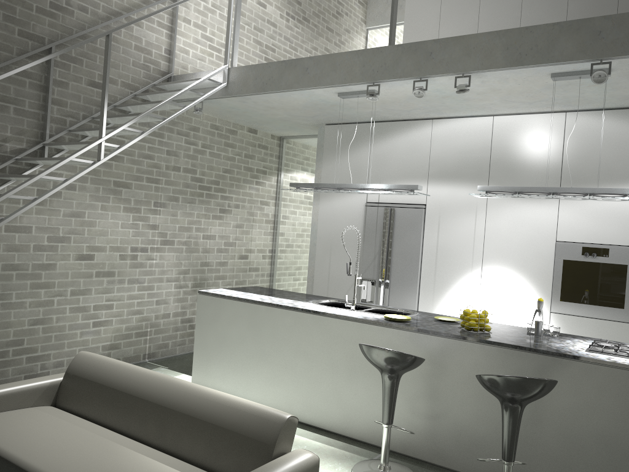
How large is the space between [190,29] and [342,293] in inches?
144

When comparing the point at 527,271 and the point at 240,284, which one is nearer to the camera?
the point at 527,271

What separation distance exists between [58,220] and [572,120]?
16.6 feet

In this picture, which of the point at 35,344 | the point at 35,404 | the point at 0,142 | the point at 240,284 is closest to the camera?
the point at 35,404

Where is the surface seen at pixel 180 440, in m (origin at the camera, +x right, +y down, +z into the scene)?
(-0.73, 1.11, 2.96)

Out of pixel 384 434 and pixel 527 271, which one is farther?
pixel 527 271

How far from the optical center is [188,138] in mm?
6576

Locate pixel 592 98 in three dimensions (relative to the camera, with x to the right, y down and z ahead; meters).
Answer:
(2.46, -1.22, 4.82)

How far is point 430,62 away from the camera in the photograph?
4.52 meters

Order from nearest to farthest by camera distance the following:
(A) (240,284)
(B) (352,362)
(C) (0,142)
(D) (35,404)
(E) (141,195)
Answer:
(D) (35,404) → (B) (352,362) → (C) (0,142) → (E) (141,195) → (A) (240,284)

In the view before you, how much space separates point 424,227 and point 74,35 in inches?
160

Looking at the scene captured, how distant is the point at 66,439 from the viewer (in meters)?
2.98

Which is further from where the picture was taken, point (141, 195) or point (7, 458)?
point (141, 195)

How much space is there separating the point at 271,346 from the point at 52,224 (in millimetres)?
2423

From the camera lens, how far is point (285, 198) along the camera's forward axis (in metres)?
7.98

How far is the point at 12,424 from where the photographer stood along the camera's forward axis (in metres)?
3.12

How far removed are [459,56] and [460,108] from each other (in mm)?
1227

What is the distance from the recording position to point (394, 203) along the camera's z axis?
21.1 feet

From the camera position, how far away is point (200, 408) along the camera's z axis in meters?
2.98

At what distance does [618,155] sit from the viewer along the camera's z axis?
5.05m

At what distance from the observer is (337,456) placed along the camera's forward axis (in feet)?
13.2

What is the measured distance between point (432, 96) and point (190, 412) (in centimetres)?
363

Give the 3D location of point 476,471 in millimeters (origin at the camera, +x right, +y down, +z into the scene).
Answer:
(1135, 1645, 3804)
